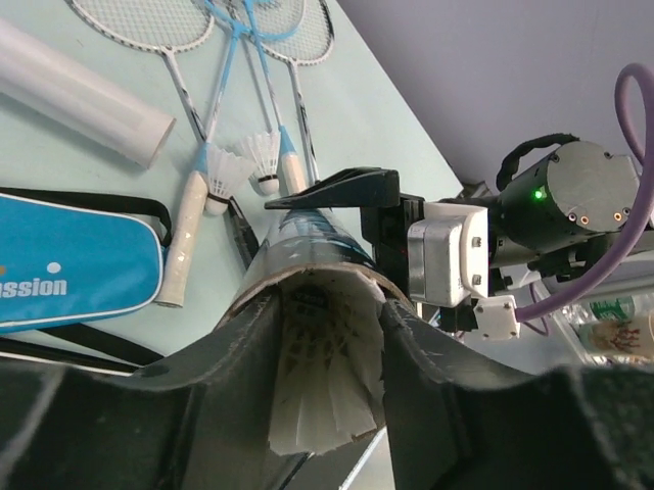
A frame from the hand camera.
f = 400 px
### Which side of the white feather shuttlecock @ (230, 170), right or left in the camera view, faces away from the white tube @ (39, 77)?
Right.

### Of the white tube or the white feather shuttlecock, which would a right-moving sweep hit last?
The white feather shuttlecock.

